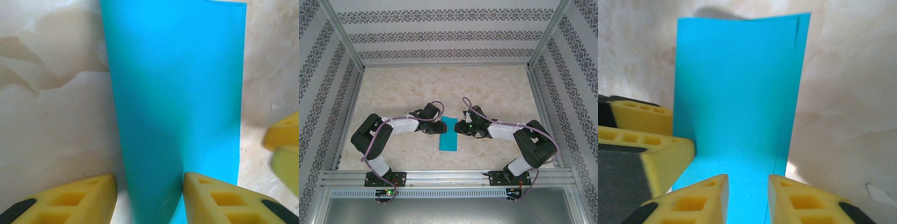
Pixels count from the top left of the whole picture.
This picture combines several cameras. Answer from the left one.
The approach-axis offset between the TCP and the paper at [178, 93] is 2 centimeters.
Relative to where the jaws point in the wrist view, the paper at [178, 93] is 4 centimeters up.
